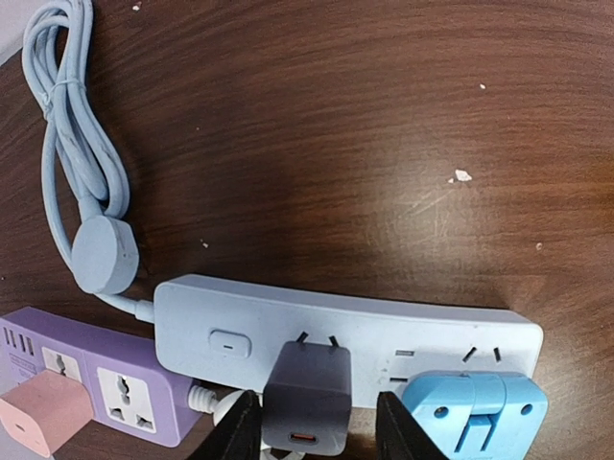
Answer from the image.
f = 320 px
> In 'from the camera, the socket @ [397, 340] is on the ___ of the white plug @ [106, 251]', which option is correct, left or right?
right
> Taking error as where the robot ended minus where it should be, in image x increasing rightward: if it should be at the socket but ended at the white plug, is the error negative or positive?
negative
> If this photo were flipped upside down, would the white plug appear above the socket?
no
